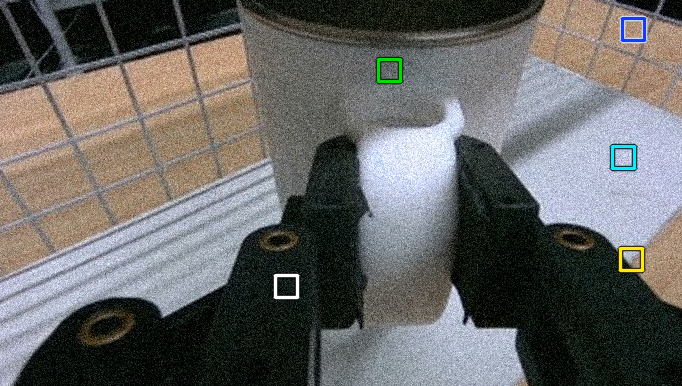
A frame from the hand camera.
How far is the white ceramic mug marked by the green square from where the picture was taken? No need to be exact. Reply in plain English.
It's about 93 mm away.

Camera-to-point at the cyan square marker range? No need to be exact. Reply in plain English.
The camera is 224 mm from the point at the cyan square marker.

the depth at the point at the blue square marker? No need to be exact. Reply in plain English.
I'd estimate 388 mm.

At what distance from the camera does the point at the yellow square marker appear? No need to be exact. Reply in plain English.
Maybe 177 mm.

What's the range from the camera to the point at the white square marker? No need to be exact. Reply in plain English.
About 64 mm.

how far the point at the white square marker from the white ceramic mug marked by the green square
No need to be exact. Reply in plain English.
roughly 52 mm

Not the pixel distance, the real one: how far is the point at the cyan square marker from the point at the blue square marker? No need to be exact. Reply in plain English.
I get 243 mm.

